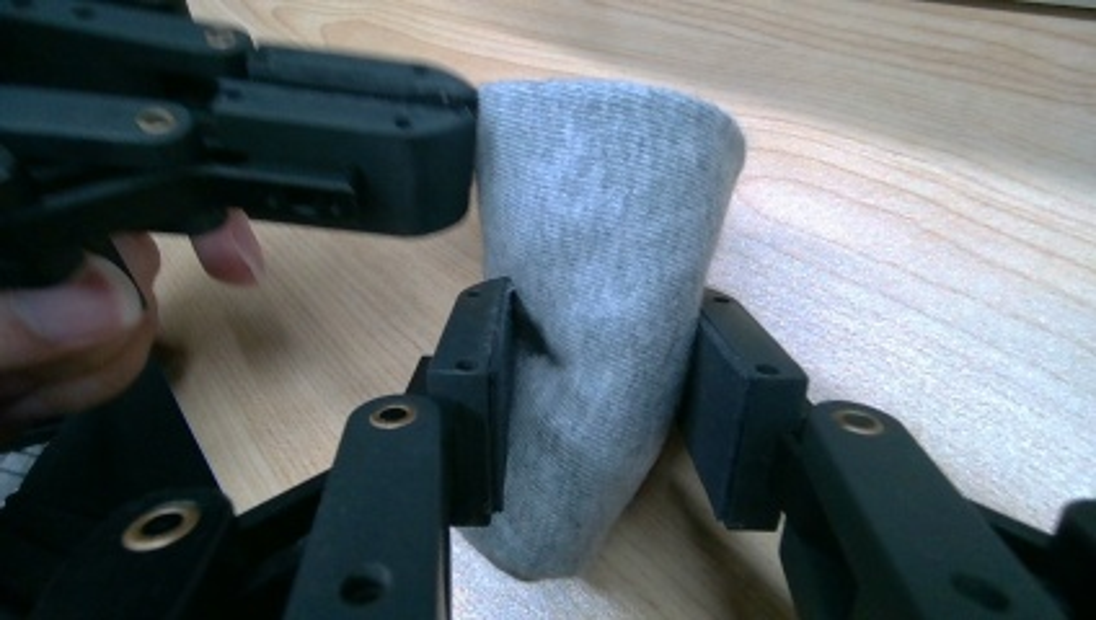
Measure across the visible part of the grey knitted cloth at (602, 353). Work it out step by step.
Actual size ≈ 7.1 cm
Edge pixels: (595, 549), (613, 84)
Size in pixels = √((613 − 595)² + (549 − 84)²) = 465 px
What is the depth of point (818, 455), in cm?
6.2
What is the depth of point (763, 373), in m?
0.071
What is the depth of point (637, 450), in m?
0.083
